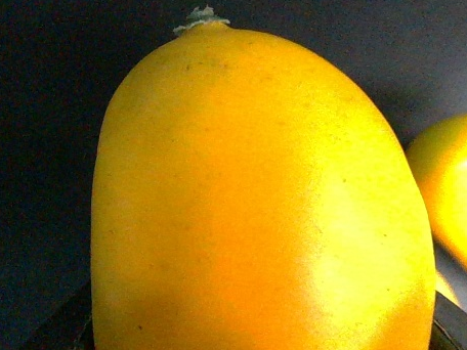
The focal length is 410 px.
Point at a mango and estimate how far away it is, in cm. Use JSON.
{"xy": [260, 233], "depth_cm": 6.0}
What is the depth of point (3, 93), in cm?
18.7
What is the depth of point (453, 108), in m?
0.178
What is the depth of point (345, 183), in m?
0.063
